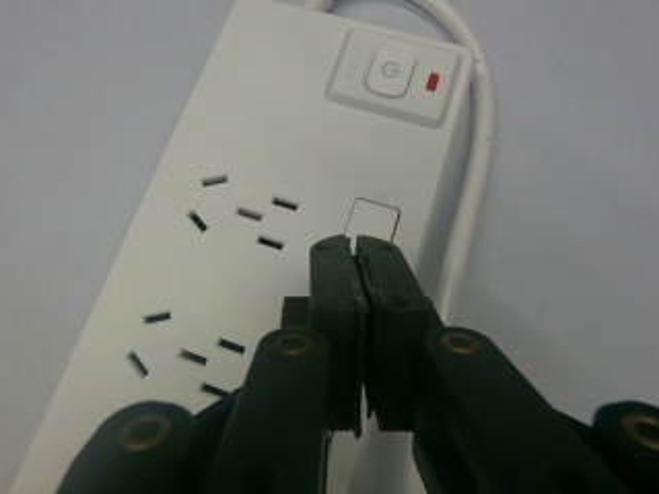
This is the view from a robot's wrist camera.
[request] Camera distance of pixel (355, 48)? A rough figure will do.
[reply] Pixel (355, 48) sits 14 centimeters from the camera.
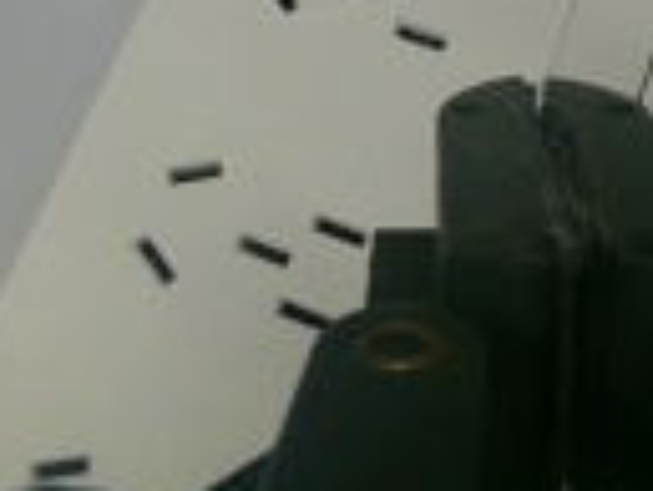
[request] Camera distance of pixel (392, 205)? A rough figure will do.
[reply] Pixel (392, 205) sits 15 centimeters from the camera.
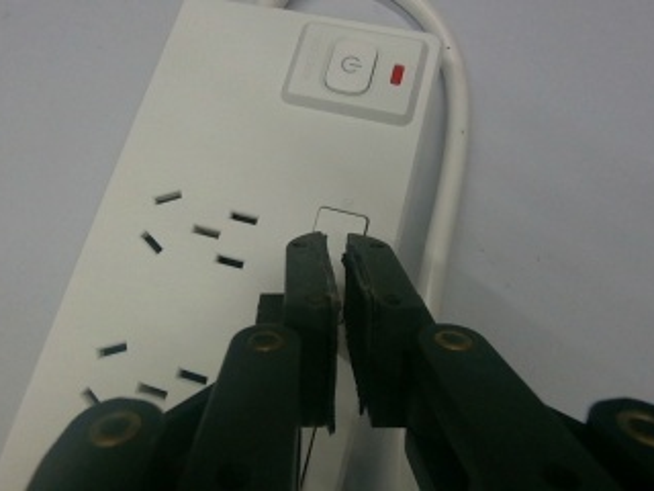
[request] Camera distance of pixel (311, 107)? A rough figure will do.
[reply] Pixel (311, 107) sits 13 centimeters from the camera.
